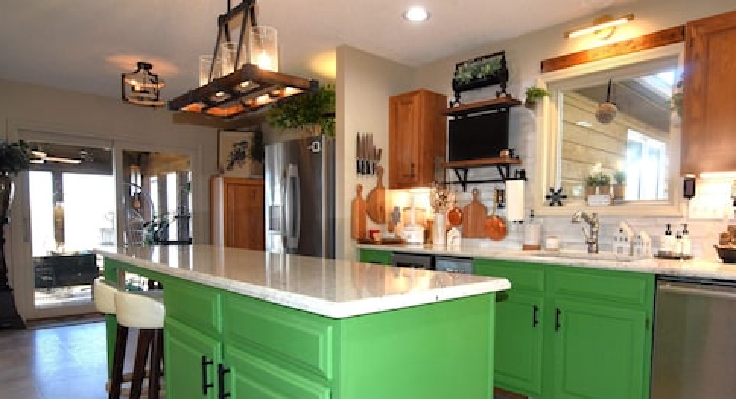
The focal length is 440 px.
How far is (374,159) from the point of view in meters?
3.80

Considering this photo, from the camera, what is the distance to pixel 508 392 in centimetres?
271

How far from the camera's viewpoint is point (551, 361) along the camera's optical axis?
8.04 feet

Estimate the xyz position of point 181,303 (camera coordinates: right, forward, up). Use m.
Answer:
(-0.78, 1.94, -0.44)

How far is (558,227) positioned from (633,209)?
528 millimetres

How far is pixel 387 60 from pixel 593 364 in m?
2.86

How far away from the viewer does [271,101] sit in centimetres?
225

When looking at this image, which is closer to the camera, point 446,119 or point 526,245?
point 526,245

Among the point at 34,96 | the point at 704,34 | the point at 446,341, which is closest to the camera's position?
the point at 446,341

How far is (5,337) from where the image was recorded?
177 inches

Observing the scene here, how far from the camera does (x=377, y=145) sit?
3820mm

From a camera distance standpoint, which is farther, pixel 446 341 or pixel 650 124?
pixel 650 124

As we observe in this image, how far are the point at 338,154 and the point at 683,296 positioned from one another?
258 cm

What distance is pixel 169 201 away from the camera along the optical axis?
610cm

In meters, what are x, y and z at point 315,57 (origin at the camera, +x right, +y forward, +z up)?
(-0.45, 3.87, 1.26)

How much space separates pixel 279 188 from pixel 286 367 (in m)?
2.94

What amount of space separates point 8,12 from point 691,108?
14.2 ft

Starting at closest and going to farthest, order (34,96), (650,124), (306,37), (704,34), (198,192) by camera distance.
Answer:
1. (704,34)
2. (650,124)
3. (306,37)
4. (34,96)
5. (198,192)

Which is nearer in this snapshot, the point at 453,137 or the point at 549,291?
the point at 549,291

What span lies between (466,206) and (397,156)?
0.73 m

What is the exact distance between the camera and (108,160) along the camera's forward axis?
557 cm

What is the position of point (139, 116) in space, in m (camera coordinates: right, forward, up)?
(-2.80, 5.67, 1.03)

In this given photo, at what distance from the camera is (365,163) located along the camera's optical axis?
12.3ft
